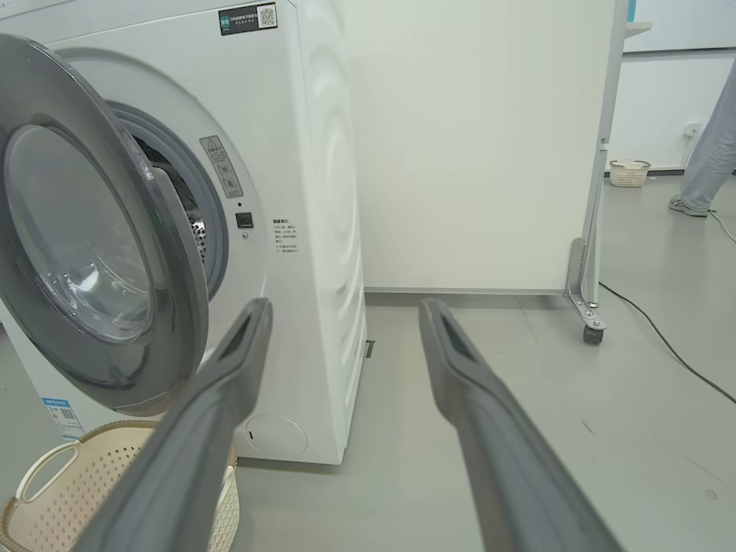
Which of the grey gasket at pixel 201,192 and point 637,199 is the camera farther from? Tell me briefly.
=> Point 637,199.
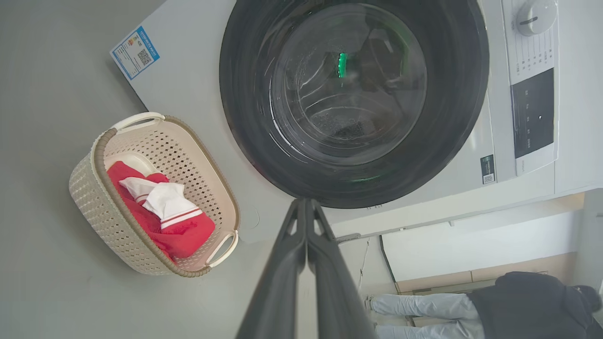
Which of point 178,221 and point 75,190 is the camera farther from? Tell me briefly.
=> Point 178,221.
